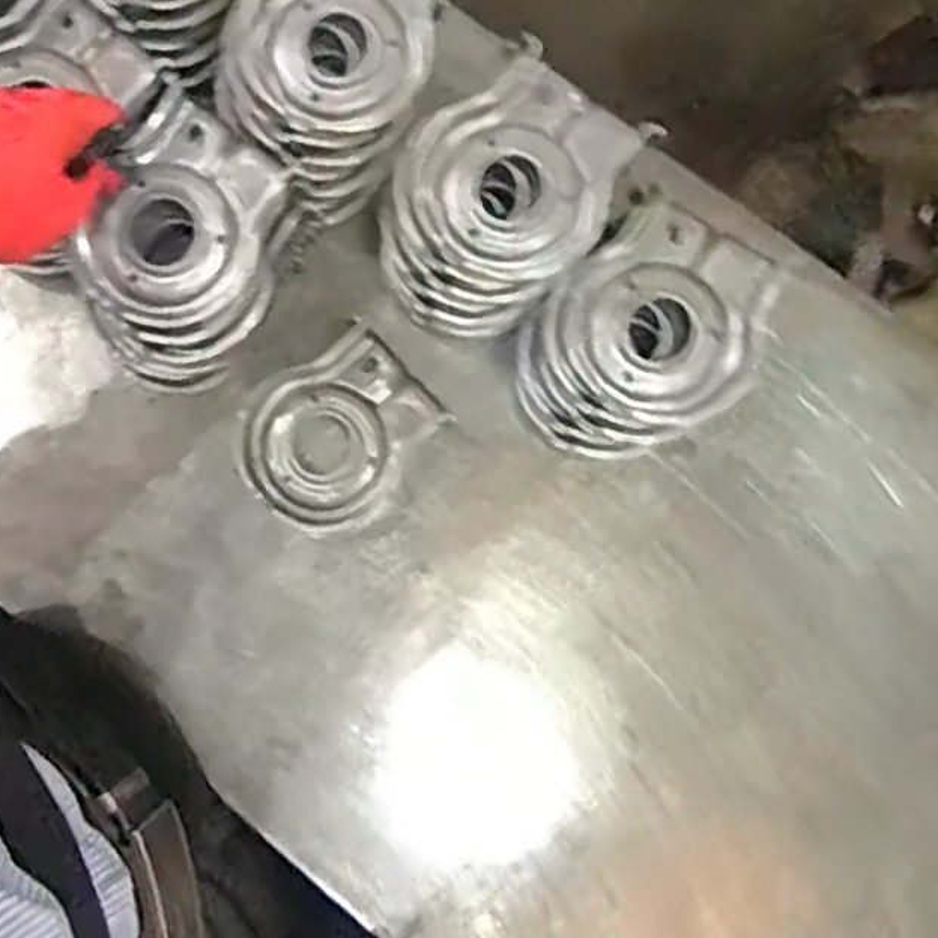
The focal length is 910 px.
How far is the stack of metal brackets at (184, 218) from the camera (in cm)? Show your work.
Opposite edges: (263, 154), (112, 351)
True size ≈ 14.6 cm
Size in the image = √((263 − 112)² + (351 − 154)²) = 248 px
Depth = focal length × true size ÷ size in the image = 910 × 14.6 ÷ 248 = 53.6 cm
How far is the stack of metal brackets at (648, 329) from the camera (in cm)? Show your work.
Opposite edges: (743, 245), (556, 448)
True size ≈ 16.4 cm
Size in the image = √((743 − 556)² + (448 − 245)²) = 276 px
Depth = focal length × true size ÷ size in the image = 910 × 16.4 ÷ 276 = 54.1 cm
